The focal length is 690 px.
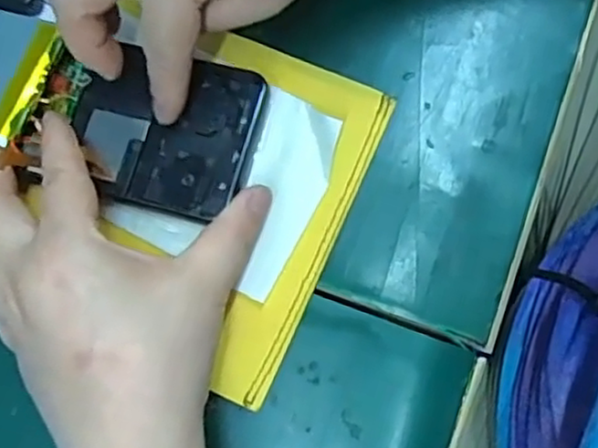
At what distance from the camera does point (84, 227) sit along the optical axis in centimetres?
26.0

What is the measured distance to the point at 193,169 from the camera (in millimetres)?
311

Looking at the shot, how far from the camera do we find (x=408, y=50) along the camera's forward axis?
0.327 meters

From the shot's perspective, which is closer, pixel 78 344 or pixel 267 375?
pixel 78 344

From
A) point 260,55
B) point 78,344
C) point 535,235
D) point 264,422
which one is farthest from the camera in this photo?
point 535,235

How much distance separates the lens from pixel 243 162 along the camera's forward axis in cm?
31.1

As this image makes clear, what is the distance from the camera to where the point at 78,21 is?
0.904 feet

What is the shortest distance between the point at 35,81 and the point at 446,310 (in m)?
0.207

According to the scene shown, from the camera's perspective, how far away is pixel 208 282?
26.9cm

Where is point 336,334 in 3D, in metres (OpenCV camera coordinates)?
(0.016, 0.048, 0.301)

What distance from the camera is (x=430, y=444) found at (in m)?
0.289

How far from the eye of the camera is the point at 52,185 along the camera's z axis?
0.889ft

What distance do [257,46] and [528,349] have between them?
0.233 metres

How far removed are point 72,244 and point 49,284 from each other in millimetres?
16

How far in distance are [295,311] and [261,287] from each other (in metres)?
0.018

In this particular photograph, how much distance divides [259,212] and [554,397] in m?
0.174

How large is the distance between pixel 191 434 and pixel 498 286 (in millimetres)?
145

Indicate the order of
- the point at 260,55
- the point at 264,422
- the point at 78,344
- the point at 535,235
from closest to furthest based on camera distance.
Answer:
1. the point at 78,344
2. the point at 264,422
3. the point at 260,55
4. the point at 535,235

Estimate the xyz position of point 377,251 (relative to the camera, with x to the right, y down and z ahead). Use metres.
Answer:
(0.035, 0.012, 0.311)

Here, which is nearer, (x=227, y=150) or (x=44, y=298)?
(x=44, y=298)

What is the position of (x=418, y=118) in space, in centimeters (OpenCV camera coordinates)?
(5.6, -4.9, 31.9)

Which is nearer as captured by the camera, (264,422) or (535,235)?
(264,422)

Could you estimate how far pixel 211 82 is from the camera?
319 mm
